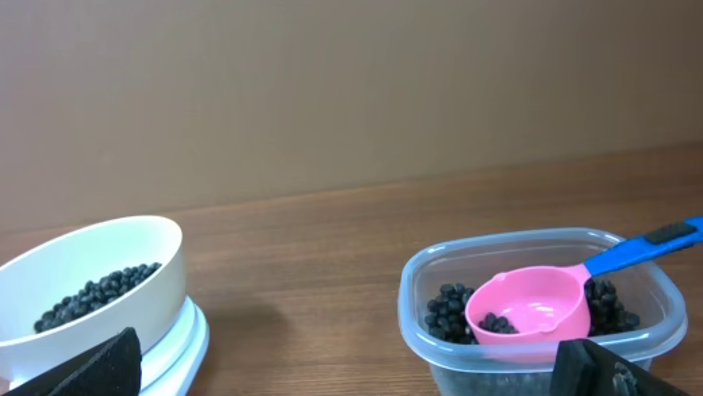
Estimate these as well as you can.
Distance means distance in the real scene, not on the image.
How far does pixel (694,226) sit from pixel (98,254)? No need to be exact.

About 0.47 metres

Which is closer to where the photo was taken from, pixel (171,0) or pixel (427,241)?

Pixel (427,241)

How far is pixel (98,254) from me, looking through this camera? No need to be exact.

About 0.41 metres

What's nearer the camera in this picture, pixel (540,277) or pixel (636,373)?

Pixel (636,373)

